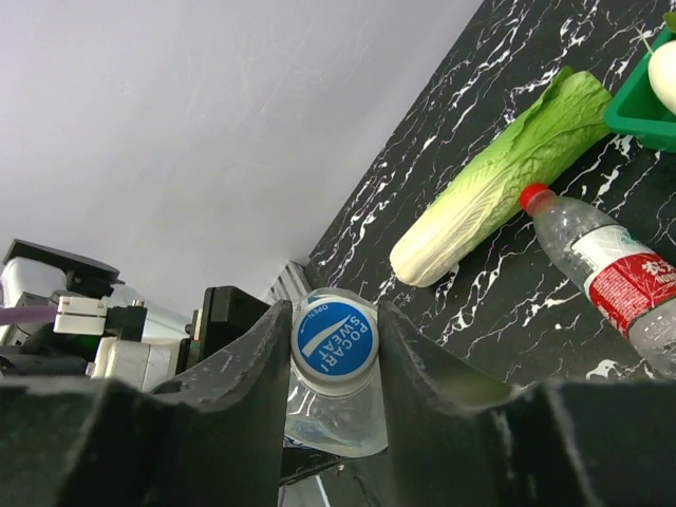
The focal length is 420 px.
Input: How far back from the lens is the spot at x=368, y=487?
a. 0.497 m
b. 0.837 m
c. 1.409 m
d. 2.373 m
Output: a
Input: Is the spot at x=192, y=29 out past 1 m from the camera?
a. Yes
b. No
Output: b
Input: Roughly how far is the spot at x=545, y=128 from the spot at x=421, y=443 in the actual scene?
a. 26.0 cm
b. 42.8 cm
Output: b
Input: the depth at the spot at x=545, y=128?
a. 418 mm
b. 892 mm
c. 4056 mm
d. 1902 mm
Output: a
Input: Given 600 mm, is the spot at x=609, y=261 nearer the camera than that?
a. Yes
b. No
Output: a
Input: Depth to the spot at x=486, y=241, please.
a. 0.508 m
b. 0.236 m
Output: a
